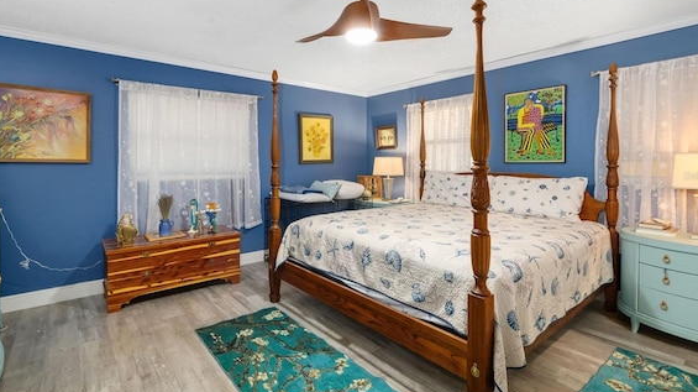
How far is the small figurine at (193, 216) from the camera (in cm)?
356.8
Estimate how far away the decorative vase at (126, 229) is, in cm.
306.5
